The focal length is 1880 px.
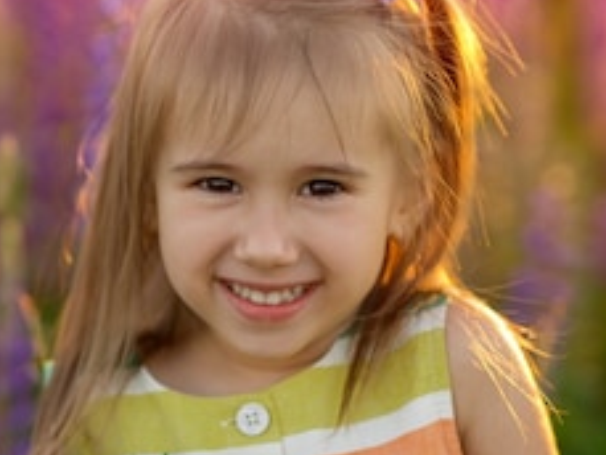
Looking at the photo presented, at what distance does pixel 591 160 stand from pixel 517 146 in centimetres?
73

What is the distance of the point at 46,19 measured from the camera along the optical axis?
4.09 metres

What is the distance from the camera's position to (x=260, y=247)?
2.10 m

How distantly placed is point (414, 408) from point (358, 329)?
13 centimetres

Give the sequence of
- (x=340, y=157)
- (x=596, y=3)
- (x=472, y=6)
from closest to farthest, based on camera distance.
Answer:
(x=340, y=157)
(x=472, y=6)
(x=596, y=3)

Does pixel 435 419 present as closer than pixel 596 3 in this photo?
Yes

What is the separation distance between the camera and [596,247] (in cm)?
451

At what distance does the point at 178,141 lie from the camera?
7.16 ft

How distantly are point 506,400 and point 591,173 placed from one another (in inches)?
108

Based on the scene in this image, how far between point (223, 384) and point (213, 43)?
43cm

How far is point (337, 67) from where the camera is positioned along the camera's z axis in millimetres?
2162

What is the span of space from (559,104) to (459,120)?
2999 mm

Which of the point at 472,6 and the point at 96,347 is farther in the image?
the point at 472,6

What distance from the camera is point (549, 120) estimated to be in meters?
4.89

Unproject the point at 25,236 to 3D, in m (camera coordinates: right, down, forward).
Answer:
(-0.57, 0.02, 3.82)

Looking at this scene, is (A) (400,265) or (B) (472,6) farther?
(B) (472,6)

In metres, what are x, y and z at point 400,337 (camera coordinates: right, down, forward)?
(0.12, 0.13, 2.29)

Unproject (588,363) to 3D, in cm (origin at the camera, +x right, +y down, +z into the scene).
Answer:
(62, 30, 415)

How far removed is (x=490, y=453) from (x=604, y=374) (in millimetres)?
2142

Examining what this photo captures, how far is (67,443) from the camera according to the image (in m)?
2.29

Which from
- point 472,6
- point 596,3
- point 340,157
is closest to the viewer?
point 340,157

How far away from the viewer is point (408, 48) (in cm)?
226

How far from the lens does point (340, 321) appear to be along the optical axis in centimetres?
228
